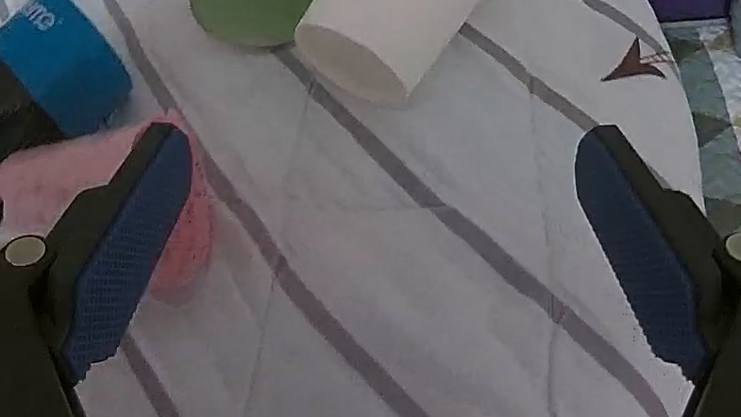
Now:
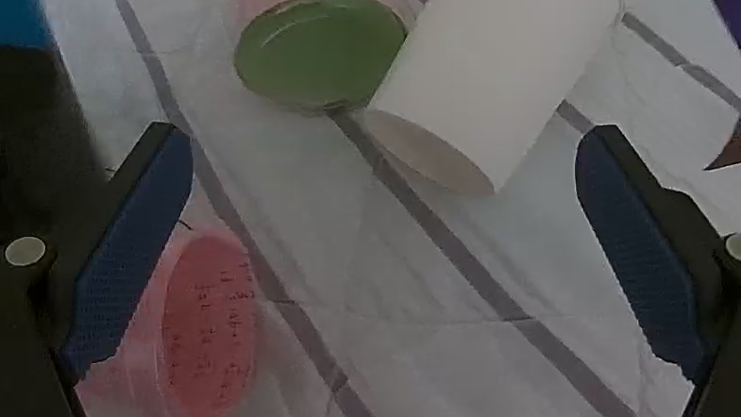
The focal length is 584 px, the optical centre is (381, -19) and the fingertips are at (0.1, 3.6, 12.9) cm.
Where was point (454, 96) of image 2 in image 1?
[370, 17]
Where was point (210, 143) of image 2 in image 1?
[171, 78]
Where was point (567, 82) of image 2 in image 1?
[467, 5]
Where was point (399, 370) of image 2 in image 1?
[331, 251]
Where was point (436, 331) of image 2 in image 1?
[363, 217]
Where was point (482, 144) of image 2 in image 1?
[395, 55]
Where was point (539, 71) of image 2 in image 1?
out of view
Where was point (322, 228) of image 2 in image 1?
[265, 139]
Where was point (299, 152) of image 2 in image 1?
[246, 79]
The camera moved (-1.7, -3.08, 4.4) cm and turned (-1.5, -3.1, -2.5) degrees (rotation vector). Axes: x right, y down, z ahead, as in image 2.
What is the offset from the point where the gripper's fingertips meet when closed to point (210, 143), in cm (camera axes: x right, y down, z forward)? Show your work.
Same point in image 1: (171, 78)
Lens distortion: small
Without the rotation = (171, 78) rotated by (1.5, 3.1, 2.5) degrees = (203, 52)
Shift in y = 52 - 143 = -91 px
Pixels from centre = 52 - (-19) = 71 px
Depth = (focal length × move down - pixels from centre × move ahead) / shift = (584 × (-3.08) - 71 × 4.4) / (-91) = (-1798.72 - 312.4) / (-91) = -2111.12 / (-91) = 23.2 cm
Right of the camera ≈ -7.2 cm
Down from the camera ≈ 6.8 cm
From the fingertips = (right, down, depth) - fingertips = (-7.2, 6.8, 23.2) - (0.1, 3.6, 12.9) = (-7.3, 3.2, 10.3) cm
Between the fingers? no
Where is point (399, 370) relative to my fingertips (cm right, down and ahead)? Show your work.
Same point in image 1: (331, 251)
Lens distortion: too large to triangulate
Depth ≈ 15.4 cm
Right of the camera ≈ 0.6 cm
Down from the camera ≈ 12.2 cm
From the fingertips = (right, down, depth) - fingertips = (0.6, 12.2, 15.4) - (0.1, 3.6, 12.9) = (0.5, 8.6, 2.5) cm
Between the fingers? no
